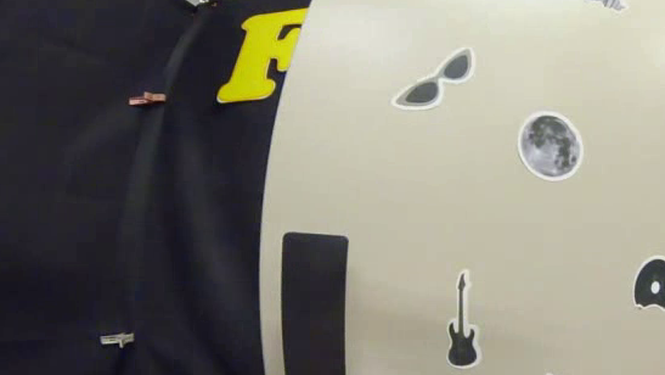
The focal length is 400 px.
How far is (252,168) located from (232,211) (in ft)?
0.361

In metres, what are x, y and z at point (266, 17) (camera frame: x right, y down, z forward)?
(-0.217, -0.502, 0.961)

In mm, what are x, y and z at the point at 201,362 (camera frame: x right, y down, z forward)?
(-354, 435, 843)

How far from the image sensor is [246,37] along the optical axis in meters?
0.968

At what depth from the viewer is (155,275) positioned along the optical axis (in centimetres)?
89.0

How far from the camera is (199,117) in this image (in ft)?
3.139

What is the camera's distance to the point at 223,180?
0.890m

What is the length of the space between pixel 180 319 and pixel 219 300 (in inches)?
6.05

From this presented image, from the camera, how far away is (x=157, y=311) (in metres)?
0.868

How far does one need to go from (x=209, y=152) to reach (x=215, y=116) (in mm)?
101

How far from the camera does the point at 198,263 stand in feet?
2.848

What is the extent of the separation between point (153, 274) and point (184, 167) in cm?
28.9

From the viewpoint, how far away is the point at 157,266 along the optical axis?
35.33 inches

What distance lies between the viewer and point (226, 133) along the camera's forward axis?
2.992ft
